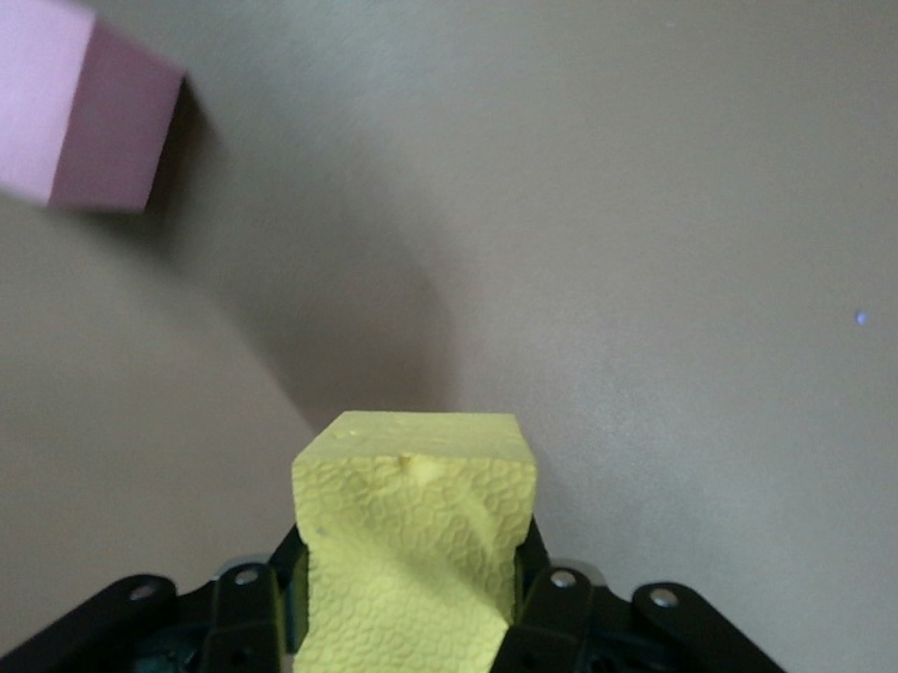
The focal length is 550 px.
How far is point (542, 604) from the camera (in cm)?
10.5
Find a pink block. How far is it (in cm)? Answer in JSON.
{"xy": [89, 98], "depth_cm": 17.4}
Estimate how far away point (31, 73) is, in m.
0.17
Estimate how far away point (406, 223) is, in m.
0.23
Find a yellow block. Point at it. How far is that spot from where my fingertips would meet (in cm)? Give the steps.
Where the fingertips would meet: pixel (419, 547), depth ≈ 16.4 cm
Yellow block: pixel (416, 501), depth ≈ 12.7 cm
Forward = object depth - fingertip depth = 12.7 - 16.4 = -3.7 cm
Right of the fingertips ≈ 0.2 cm
Down from the fingertips ≈ -2.5 cm
Total distance = √(forward² + right² + down²) = √((-3.7)² + 0.2² + (-2.5)²) = 4.5 cm
